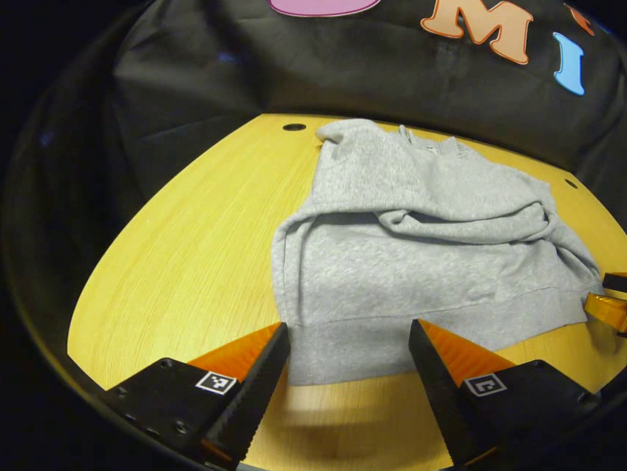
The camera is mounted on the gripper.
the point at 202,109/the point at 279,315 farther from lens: The point at 202,109.
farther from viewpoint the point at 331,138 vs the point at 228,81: The point at 228,81.
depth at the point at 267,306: 7in.
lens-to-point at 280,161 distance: 14in.
